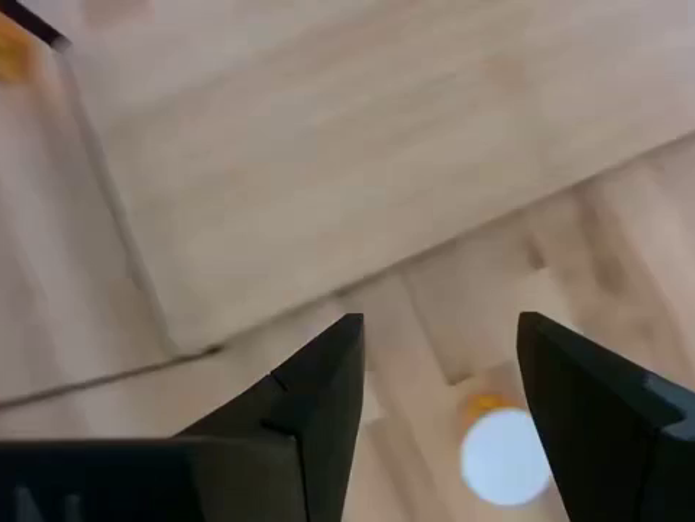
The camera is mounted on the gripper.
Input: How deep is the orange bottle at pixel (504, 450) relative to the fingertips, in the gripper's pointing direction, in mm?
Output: around 83 mm
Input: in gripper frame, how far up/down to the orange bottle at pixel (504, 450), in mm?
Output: down: 110 mm
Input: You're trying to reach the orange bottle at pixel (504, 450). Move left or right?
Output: right
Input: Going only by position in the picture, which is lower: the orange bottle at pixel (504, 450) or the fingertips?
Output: the orange bottle at pixel (504, 450)
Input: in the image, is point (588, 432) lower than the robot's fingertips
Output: yes
